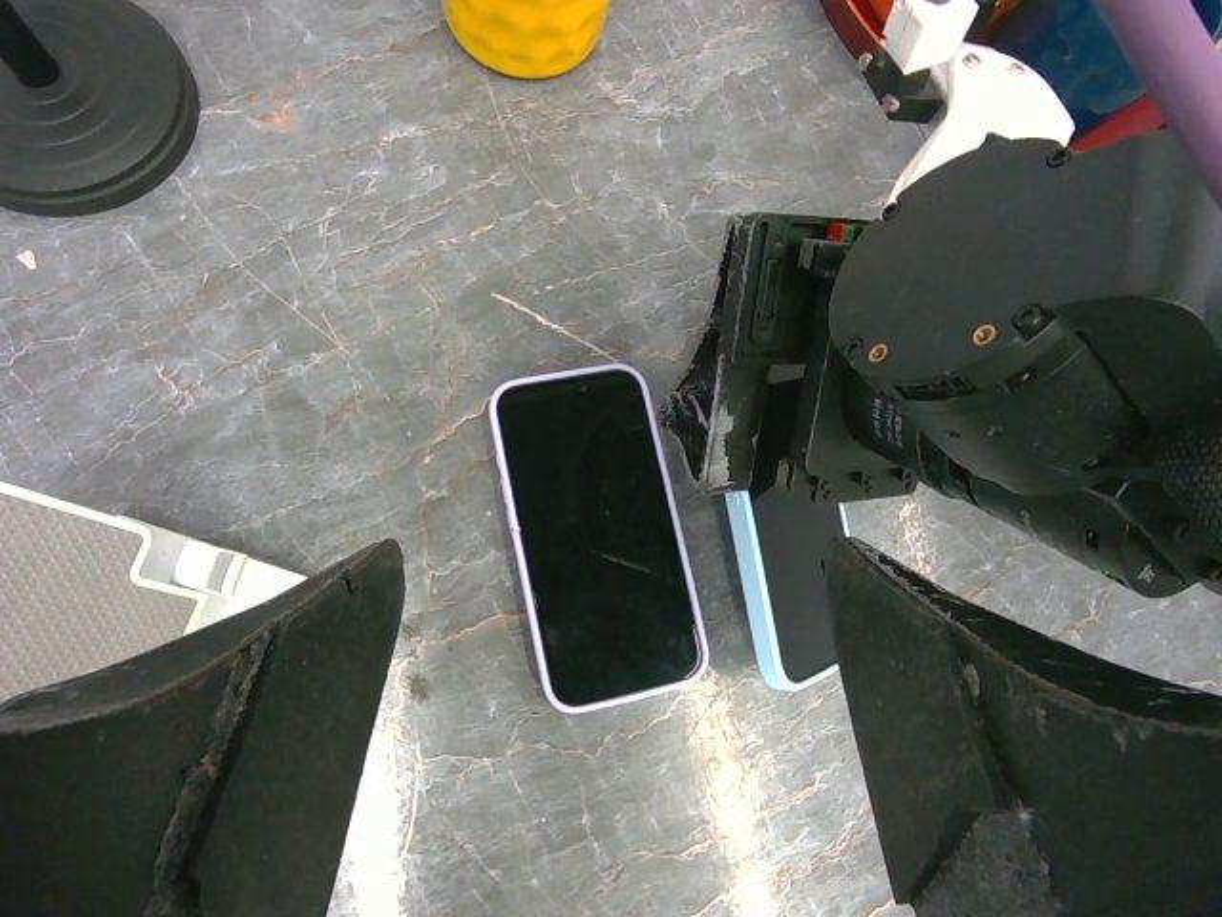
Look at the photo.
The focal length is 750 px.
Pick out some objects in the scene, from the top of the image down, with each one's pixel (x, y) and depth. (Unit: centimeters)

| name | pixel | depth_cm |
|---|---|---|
| black round base | [121, 113] | 32.7 |
| black smartphone | [783, 539] | 32.5 |
| black smartphone | [604, 570] | 33.4 |

